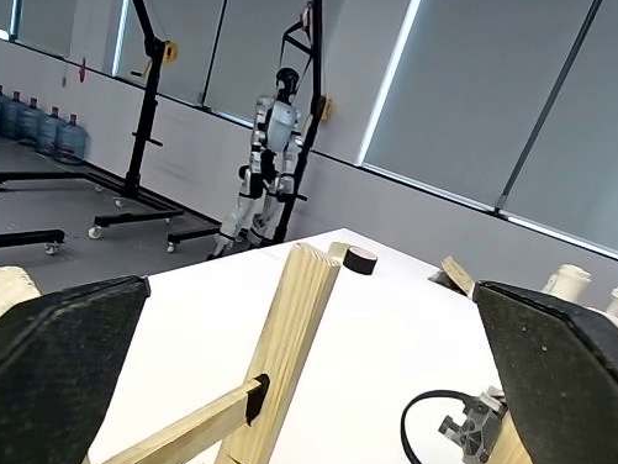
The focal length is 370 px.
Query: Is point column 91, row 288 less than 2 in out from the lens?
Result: No.
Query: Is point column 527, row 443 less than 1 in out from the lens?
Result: No.
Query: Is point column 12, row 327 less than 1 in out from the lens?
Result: No.
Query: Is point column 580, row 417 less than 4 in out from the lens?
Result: Yes.
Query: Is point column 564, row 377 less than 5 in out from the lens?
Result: Yes.
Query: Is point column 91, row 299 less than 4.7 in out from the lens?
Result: Yes.
